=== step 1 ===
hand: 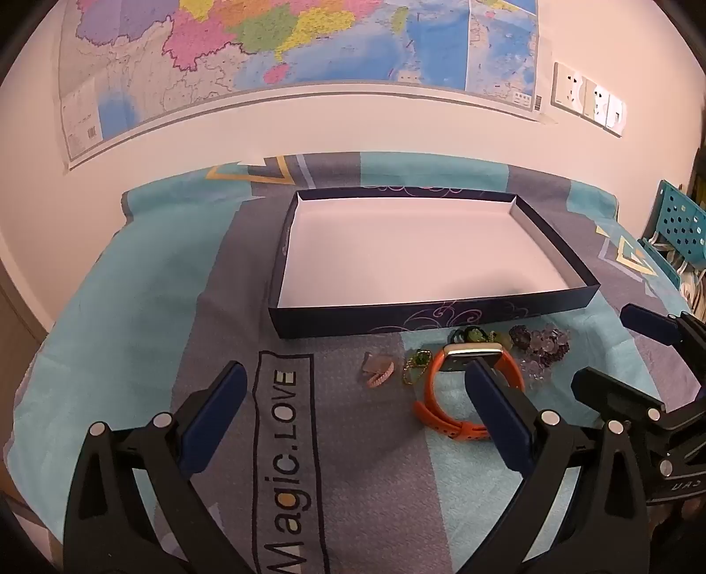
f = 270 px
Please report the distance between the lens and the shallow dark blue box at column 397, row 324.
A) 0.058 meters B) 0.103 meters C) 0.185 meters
C
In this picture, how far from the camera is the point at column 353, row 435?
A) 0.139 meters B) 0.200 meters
A
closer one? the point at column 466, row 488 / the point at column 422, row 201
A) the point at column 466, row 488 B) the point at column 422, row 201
A
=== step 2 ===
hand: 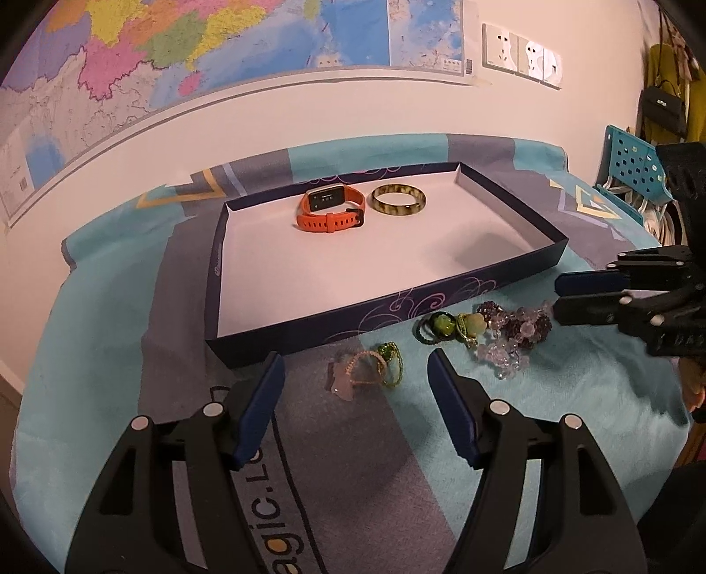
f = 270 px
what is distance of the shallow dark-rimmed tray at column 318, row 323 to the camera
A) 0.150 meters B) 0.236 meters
A
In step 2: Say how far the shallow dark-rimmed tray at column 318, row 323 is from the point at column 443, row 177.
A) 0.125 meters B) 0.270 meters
B
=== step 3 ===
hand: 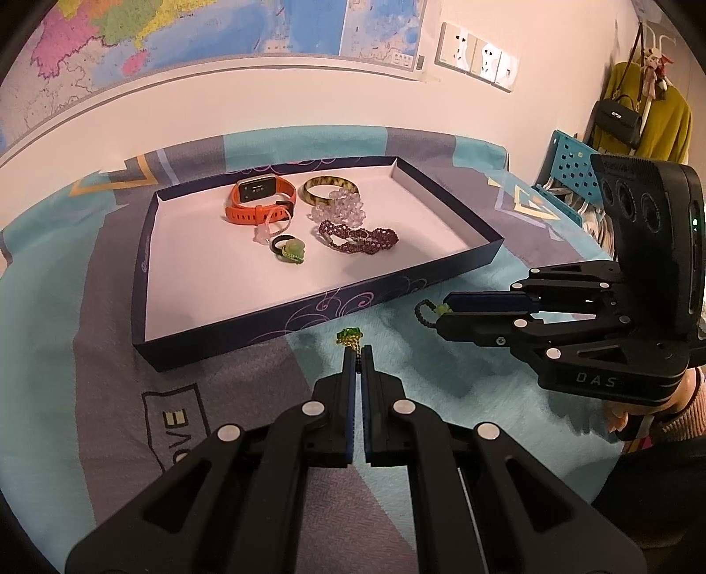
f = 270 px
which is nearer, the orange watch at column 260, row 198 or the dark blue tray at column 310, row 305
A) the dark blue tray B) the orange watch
A
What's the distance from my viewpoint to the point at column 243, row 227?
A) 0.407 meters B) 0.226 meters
B
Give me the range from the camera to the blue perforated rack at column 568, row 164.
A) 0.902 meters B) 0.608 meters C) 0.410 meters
B
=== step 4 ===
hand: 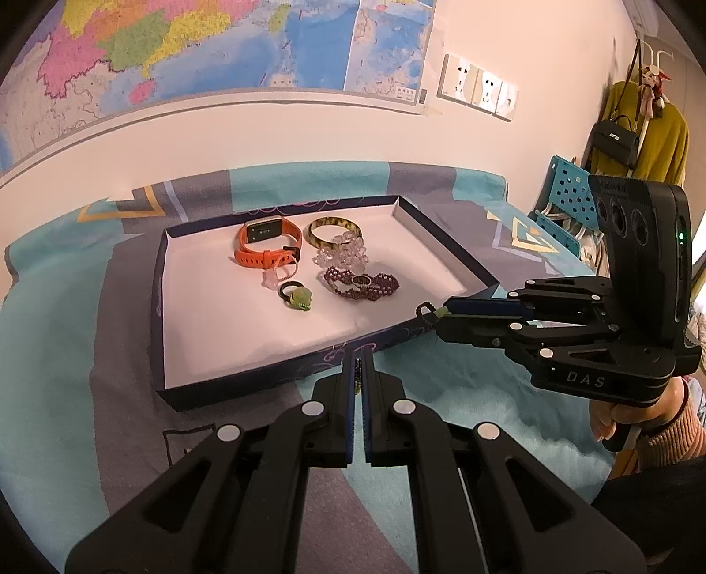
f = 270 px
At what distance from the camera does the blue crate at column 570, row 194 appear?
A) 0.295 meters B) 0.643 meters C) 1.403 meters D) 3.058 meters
B
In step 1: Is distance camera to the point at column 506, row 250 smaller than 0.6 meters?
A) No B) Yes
B
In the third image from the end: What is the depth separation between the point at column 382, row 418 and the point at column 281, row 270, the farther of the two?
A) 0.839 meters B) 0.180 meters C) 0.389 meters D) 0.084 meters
D
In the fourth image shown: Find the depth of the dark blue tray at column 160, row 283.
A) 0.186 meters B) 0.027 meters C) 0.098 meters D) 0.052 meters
A
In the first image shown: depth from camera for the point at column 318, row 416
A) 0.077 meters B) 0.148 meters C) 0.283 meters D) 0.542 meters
B
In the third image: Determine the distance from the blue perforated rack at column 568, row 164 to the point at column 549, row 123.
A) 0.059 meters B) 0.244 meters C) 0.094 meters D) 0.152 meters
D
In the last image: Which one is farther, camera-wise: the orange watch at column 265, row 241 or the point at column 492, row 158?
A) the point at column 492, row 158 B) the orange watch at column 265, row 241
A
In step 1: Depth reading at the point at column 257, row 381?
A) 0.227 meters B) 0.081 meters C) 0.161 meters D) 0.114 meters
C
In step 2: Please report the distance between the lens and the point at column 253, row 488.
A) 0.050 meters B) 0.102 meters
B
